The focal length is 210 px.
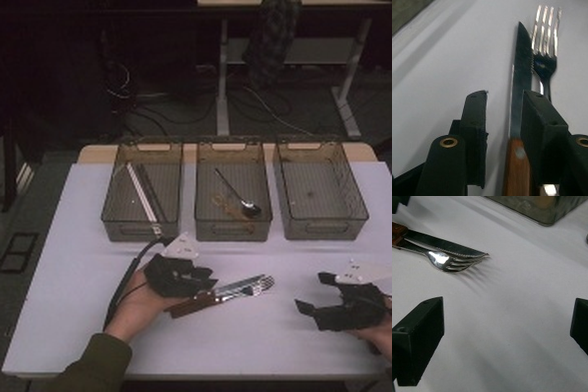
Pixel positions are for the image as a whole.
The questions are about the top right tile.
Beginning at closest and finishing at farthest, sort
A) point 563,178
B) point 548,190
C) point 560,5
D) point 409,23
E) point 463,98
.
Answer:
point 563,178 < point 548,190 < point 463,98 < point 409,23 < point 560,5

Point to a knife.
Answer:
(520, 90)

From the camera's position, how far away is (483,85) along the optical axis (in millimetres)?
154

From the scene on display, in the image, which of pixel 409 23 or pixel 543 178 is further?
pixel 409 23

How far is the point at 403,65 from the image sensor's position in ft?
0.503

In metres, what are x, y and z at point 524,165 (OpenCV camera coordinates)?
(0.018, 0.035, 0.111)

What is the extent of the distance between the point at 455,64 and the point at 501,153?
73 millimetres

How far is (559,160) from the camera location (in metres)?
0.074

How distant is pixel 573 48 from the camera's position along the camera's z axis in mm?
185

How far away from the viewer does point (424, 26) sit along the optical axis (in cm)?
17.5

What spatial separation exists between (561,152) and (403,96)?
109 mm

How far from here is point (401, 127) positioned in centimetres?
13.0

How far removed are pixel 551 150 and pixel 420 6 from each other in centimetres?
16.3

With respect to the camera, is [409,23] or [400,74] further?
[409,23]

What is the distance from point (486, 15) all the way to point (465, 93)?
85mm

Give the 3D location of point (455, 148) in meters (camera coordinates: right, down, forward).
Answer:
(-0.011, 0.015, 0.066)

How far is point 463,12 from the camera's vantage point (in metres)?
0.191

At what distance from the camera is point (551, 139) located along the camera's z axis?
0.073 m
